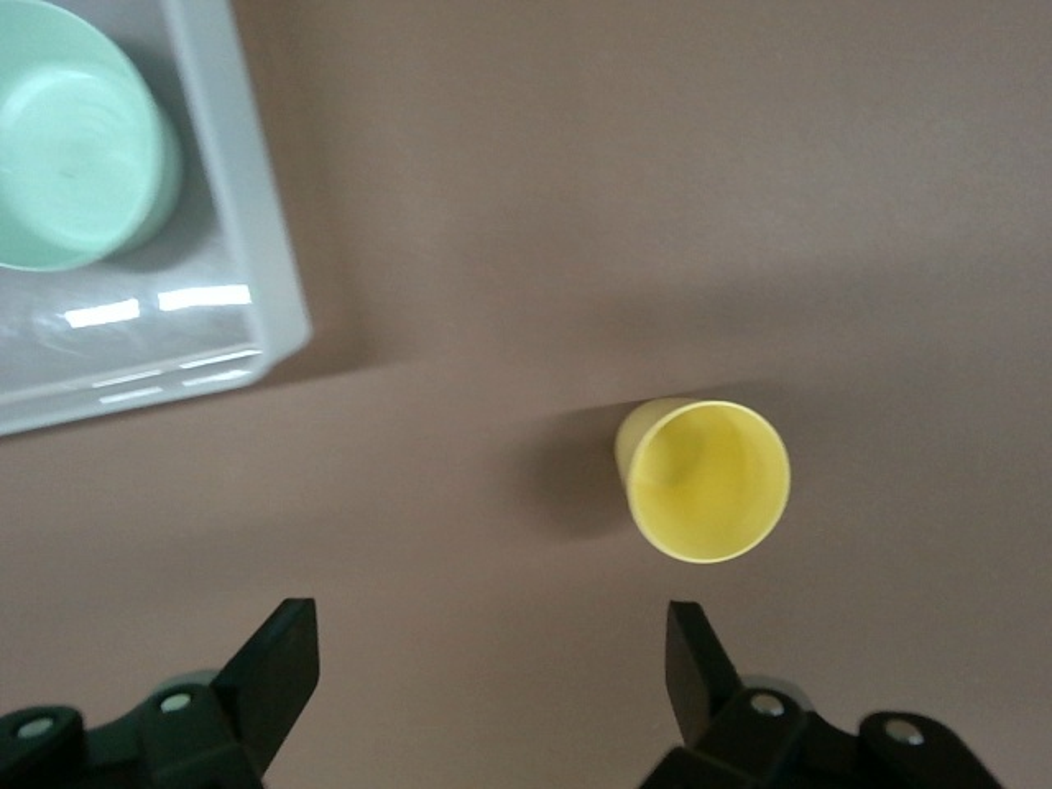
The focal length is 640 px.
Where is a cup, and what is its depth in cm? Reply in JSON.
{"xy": [702, 477], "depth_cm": 36.5}
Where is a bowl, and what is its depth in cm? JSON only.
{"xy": [76, 156], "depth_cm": 33.1}
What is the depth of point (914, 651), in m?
0.41
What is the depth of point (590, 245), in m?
0.35
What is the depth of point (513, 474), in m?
0.37
